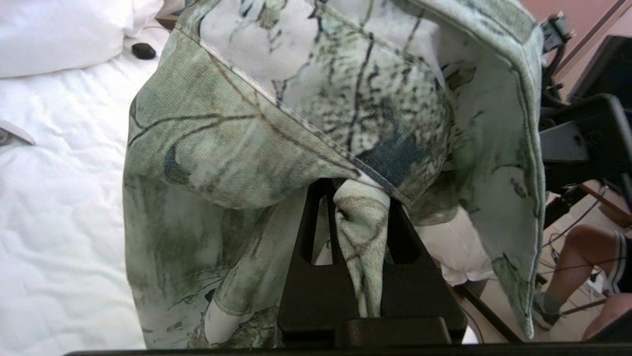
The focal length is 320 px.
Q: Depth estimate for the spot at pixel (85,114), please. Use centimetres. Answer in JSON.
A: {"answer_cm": 67.0}
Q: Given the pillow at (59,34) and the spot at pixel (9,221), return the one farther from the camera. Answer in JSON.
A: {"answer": "pillow at (59,34)"}
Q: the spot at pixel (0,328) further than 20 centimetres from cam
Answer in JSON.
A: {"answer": true}
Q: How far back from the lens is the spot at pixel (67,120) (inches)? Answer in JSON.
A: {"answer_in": 25.3}
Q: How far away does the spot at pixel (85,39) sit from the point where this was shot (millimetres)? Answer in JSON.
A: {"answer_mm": 728}
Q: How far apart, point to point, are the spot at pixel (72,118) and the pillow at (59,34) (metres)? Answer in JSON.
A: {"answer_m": 0.200}
